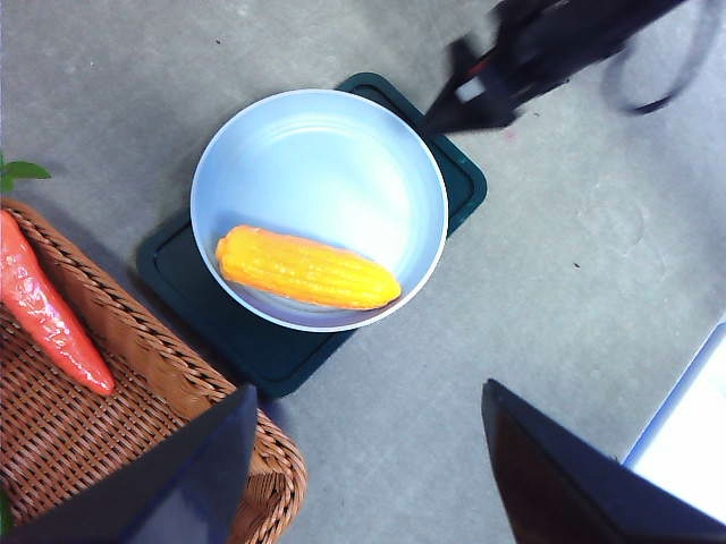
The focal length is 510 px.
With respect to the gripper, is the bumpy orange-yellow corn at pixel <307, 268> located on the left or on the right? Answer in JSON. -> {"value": "left"}
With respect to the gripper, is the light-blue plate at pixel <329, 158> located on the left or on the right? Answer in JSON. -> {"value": "left"}
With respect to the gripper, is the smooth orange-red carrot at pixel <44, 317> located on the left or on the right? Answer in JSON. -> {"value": "left"}
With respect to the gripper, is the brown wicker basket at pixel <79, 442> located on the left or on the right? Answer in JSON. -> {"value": "left"}
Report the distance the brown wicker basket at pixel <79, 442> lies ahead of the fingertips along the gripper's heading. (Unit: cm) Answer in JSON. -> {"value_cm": 18.7}
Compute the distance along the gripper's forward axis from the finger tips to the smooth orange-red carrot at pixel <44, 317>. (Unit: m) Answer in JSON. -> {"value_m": 0.201}
